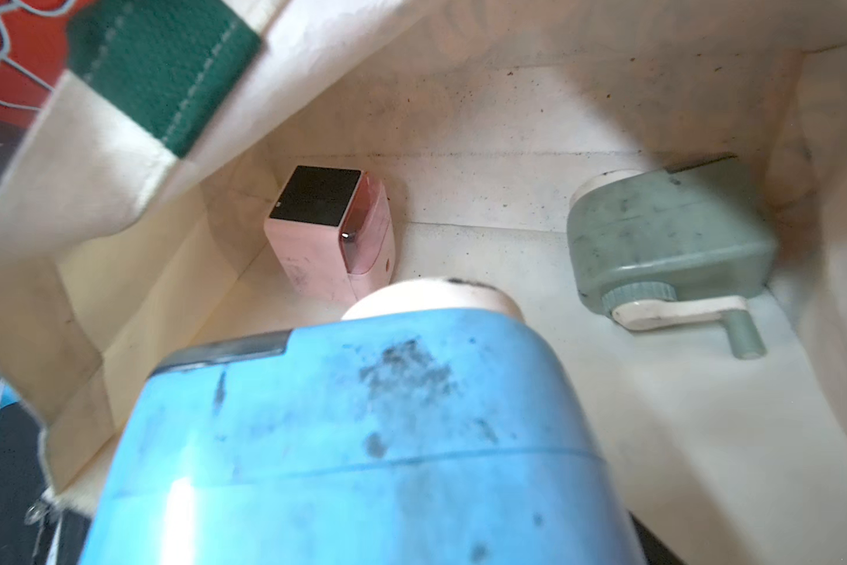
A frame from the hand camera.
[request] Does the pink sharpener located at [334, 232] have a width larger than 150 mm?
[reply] no
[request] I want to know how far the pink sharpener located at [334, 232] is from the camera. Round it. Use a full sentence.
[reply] Relative to the camera, the pink sharpener located at [334, 232] sits at a depth of 9 in.
